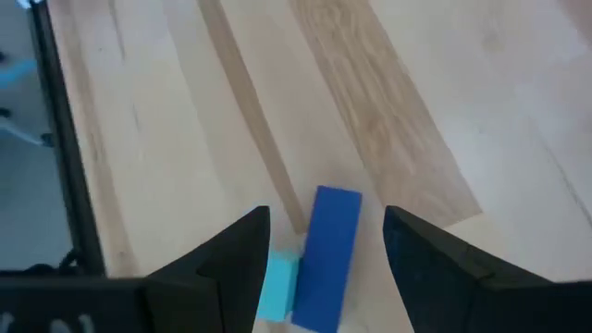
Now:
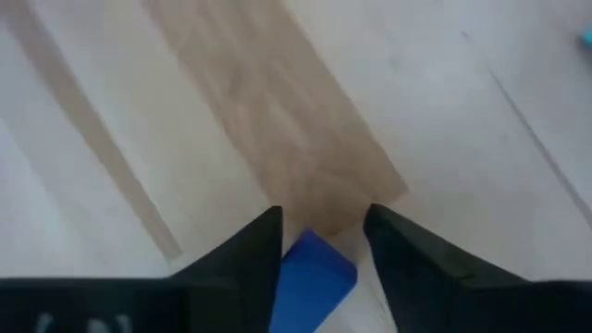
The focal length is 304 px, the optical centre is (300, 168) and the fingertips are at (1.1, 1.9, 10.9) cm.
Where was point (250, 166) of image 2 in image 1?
[372, 178]
